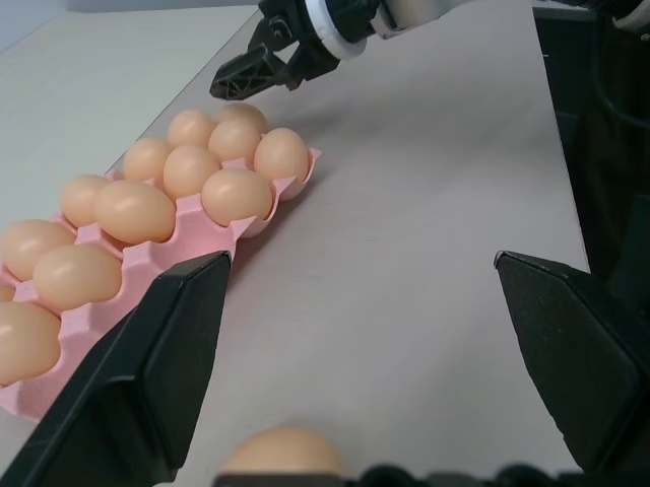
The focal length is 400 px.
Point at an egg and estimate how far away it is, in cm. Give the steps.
Location: (134, 212)
Opposite edges: (94, 212), (175, 212)
Span in the image = 175 - 94 = 81 px
Real span ≈ 4.8 cm
Depth = focal length × real span / span in the image = 400 × 4.8 / 81 = 23.7 cm
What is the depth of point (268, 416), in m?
0.195
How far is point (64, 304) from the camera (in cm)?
21.9
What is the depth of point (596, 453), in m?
0.067
